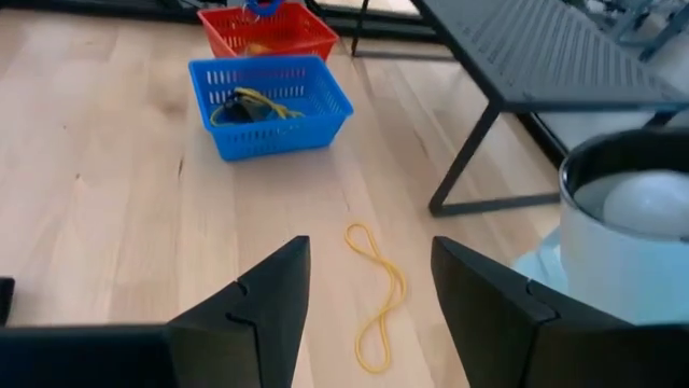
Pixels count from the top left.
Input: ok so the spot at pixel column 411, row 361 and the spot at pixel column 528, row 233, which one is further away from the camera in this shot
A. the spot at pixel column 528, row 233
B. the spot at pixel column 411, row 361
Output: A. the spot at pixel column 528, row 233
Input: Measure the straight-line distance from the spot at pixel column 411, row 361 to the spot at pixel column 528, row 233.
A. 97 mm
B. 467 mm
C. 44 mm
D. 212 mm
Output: D. 212 mm
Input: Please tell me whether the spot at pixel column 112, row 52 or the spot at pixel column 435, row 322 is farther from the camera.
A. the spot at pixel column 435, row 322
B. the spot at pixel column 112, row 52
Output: B. the spot at pixel column 112, row 52
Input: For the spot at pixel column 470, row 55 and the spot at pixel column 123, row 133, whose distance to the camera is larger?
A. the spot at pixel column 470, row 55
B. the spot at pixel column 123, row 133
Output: B. the spot at pixel column 123, row 133
